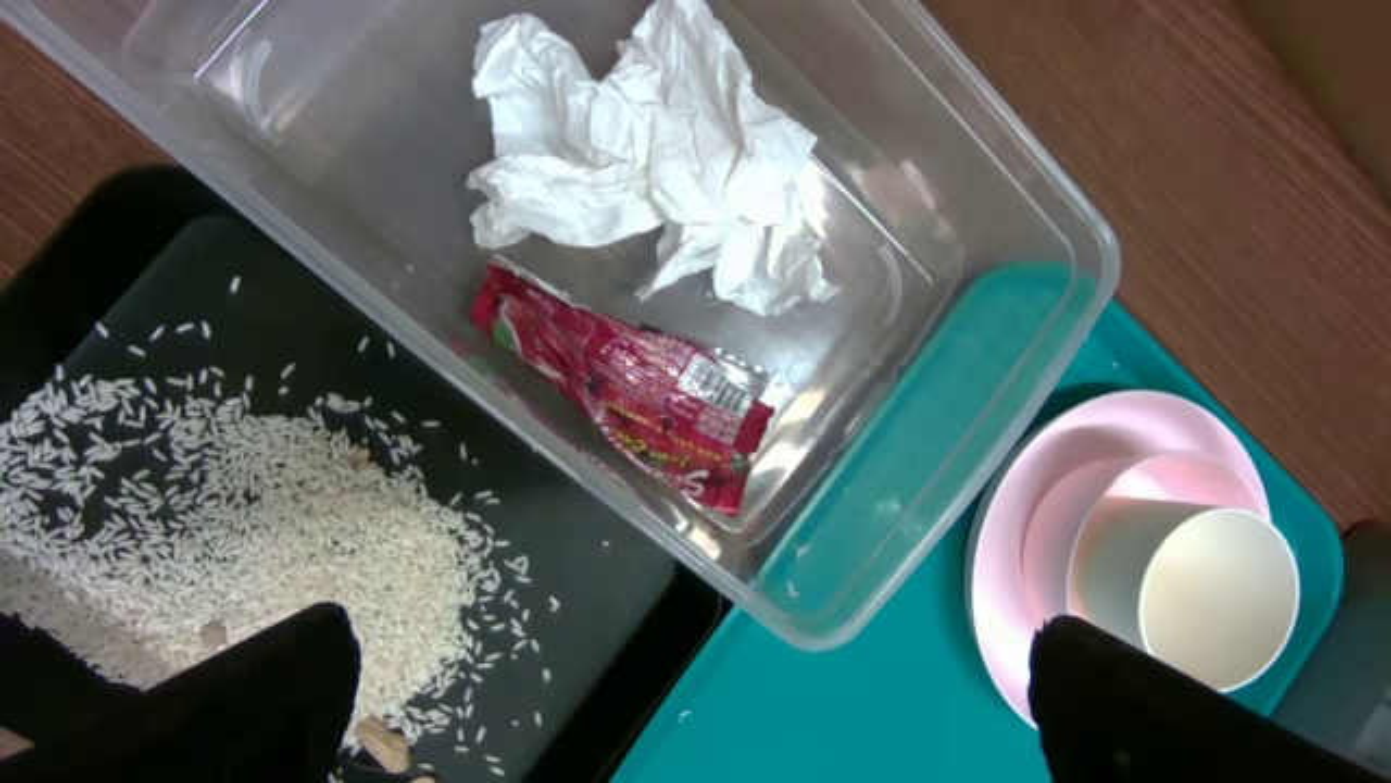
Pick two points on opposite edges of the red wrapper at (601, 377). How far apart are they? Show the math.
True span ≈ 12.9 cm
Opposite edges: (473, 317), (754, 449)
Span in the image = √((754 - 473)² + (449 - 317)²) = 310 px
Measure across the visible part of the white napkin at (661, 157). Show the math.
True span ≈ 12.0 cm
Opposite edges: (496, 157), (809, 157)
Span in the image = 809 - 496 = 313 px
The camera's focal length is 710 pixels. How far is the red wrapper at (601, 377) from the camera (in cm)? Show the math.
Distance from the camera = focal length × true span / span in the image = 710 × 12.9 / 310 = 29.5 cm
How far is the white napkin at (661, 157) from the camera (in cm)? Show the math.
Distance from the camera = focal length × true span / span in the image = 710 × 12.0 / 313 = 27.2 cm
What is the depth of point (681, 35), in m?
0.272
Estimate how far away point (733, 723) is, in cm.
33.8
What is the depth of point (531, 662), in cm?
31.4
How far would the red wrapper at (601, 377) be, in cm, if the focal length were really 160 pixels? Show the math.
Distance from the camera = focal length × true span / span in the image = 160 × 12.9 / 310 = 6.7 cm
